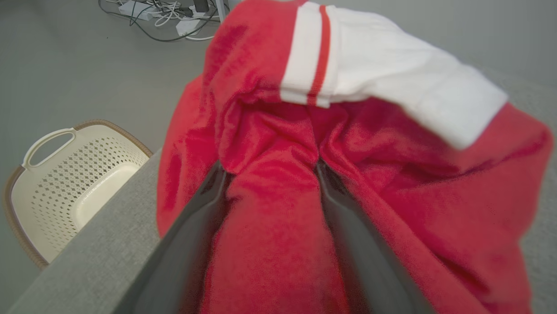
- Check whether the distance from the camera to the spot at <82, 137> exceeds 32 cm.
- yes
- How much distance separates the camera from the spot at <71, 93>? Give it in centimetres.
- 85.4 cm
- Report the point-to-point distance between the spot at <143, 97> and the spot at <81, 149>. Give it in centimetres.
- 36.0 cm
